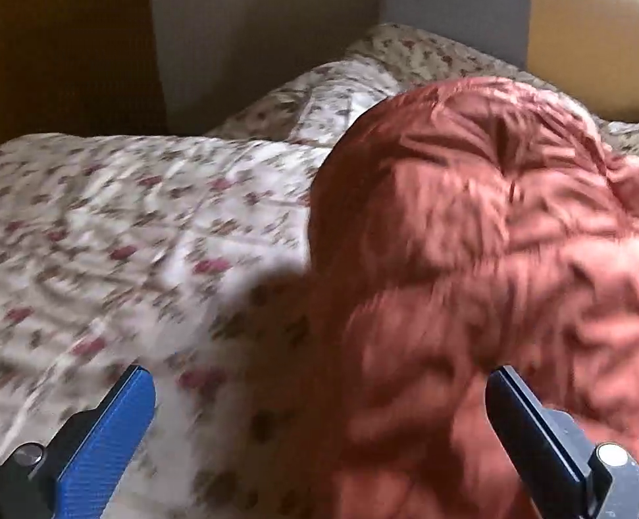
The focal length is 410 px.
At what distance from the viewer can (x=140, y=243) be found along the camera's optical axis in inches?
13.43

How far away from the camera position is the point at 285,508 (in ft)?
0.581

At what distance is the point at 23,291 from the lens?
0.982 feet

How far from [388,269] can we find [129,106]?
1565 millimetres

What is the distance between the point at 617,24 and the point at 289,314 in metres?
1.066

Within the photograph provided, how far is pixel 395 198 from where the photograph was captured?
6.96 inches

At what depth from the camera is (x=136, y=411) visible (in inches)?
3.72

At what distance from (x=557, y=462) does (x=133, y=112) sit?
5.543ft

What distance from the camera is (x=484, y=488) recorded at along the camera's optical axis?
0.342 ft

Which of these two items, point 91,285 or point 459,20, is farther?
point 459,20

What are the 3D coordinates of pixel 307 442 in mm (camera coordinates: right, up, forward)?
(-7, -100, 206)

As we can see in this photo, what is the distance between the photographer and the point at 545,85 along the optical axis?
2.531 feet

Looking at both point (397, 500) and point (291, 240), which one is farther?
point (291, 240)

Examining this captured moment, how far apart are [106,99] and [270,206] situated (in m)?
1.260

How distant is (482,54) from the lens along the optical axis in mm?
811

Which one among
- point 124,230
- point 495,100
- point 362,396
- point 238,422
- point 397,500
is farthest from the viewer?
point 124,230

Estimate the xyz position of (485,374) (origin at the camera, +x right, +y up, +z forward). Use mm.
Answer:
(57, -40, 128)

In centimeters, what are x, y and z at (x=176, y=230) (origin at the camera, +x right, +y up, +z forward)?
(-13.0, 2.6, 35.4)

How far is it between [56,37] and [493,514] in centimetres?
144.7

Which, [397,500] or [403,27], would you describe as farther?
[403,27]

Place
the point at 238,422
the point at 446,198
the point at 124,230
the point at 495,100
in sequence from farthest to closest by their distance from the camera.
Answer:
the point at 124,230 → the point at 238,422 → the point at 495,100 → the point at 446,198

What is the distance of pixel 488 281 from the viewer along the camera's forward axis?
0.142 metres

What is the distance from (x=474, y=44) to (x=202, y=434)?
97.9cm
